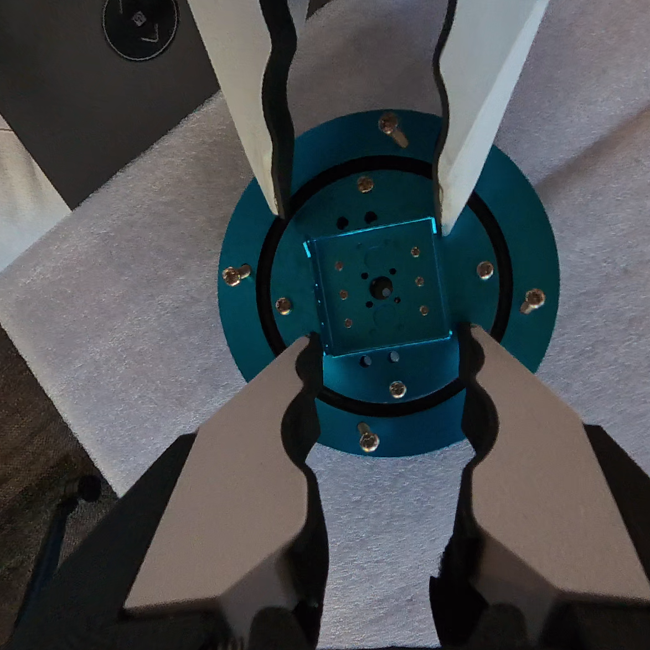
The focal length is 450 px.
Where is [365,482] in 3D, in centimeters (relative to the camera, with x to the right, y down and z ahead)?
(1.9, 6.9, 18.3)

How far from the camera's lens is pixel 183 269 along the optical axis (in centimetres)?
20.8

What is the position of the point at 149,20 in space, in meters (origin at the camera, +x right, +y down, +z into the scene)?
(-0.069, -0.125, 0.220)

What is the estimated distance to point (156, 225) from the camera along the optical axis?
21.2 centimetres

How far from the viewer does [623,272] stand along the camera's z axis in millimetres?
160

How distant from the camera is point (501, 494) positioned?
0.07 meters

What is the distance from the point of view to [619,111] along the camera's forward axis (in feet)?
0.54

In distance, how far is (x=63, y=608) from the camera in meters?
0.06

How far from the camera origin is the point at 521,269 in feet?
0.48

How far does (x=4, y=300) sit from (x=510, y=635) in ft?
0.82

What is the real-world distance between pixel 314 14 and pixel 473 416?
17.8cm

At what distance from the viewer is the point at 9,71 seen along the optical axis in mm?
238

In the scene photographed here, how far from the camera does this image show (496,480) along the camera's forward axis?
0.07 meters

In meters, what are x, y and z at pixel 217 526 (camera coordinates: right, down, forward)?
(-0.017, 0.034, 0.073)
